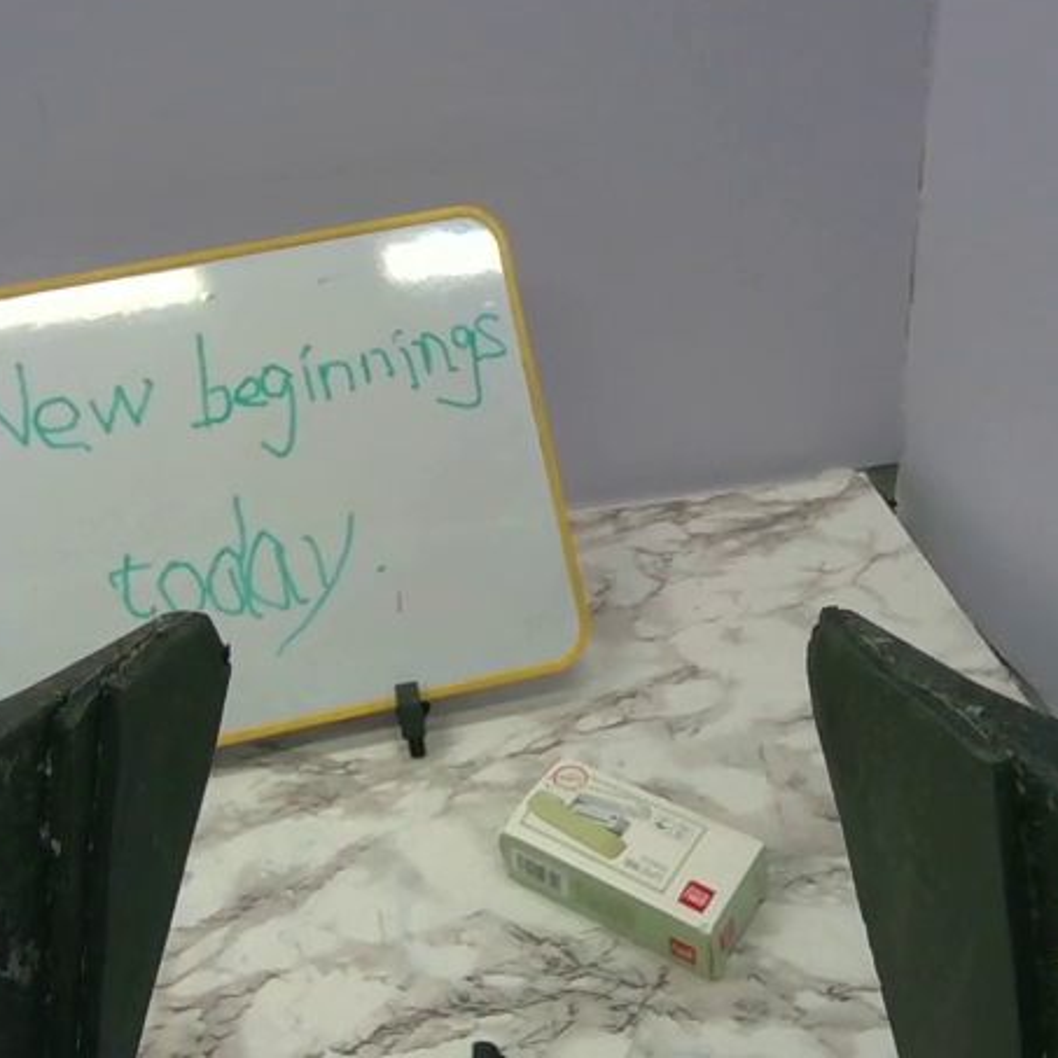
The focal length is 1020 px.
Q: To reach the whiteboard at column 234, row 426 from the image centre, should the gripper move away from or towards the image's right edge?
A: Away from.
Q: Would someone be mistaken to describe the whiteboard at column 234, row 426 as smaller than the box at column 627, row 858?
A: Yes.
